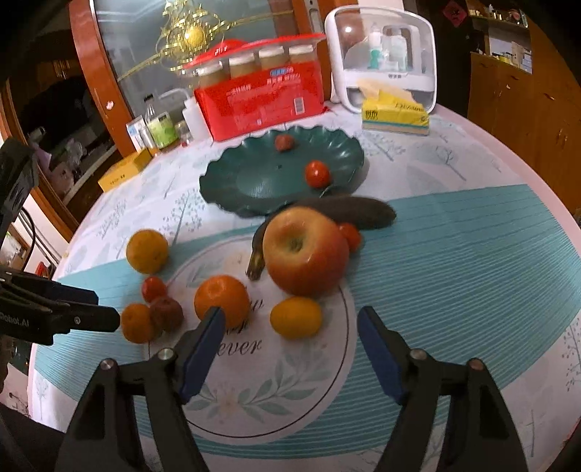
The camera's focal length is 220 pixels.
the small reddish fruit near (284, 142) depth (from camera): 33.1cm
camera-to-small yellow citrus near (296, 316) distance: 14.5cm
the apple near (305, 251) z-depth: 15.0cm
